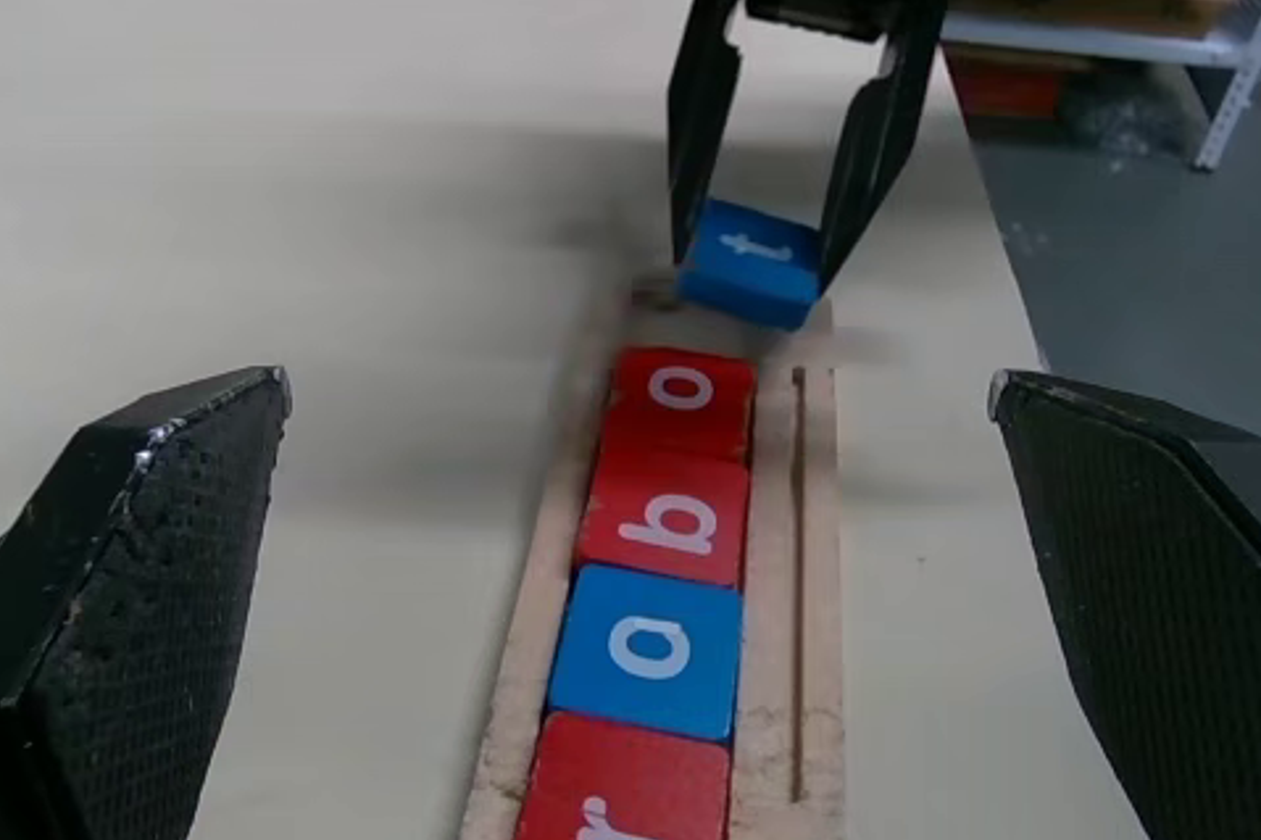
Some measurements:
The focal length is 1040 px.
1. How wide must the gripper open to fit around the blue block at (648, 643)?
About 0.031 m.
